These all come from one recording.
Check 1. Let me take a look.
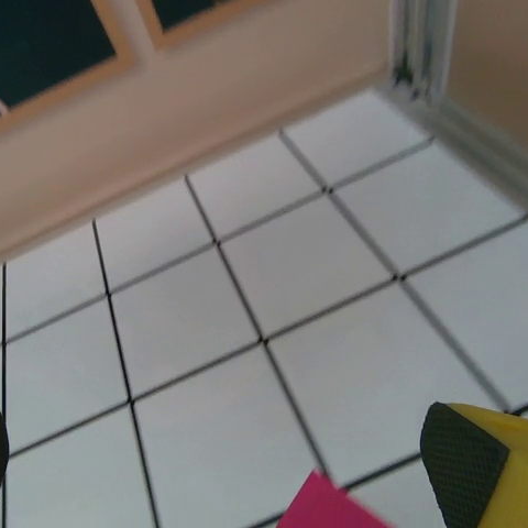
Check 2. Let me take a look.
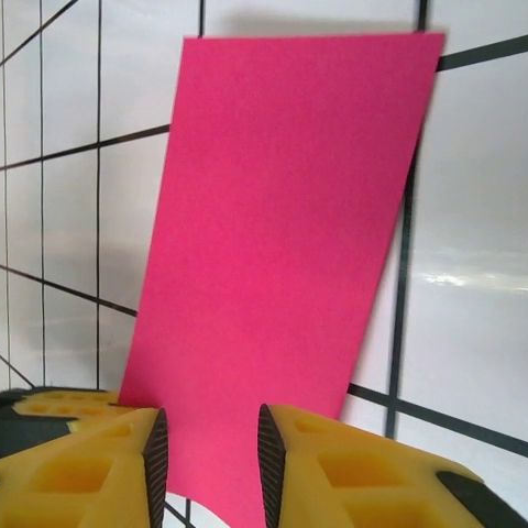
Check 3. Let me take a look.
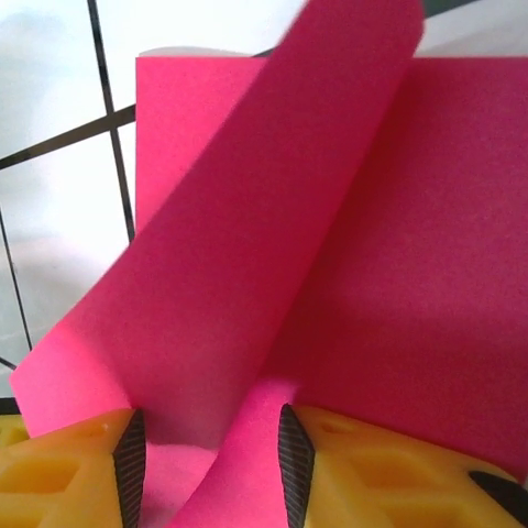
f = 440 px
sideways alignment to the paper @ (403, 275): Right by 3.0 cm.
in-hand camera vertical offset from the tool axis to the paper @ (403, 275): Up by 4.0 cm.
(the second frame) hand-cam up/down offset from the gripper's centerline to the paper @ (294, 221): Up by 1.7 cm.
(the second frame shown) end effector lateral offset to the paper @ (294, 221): Right by 3.0 cm.
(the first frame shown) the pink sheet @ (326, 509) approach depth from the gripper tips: 7.9 cm.
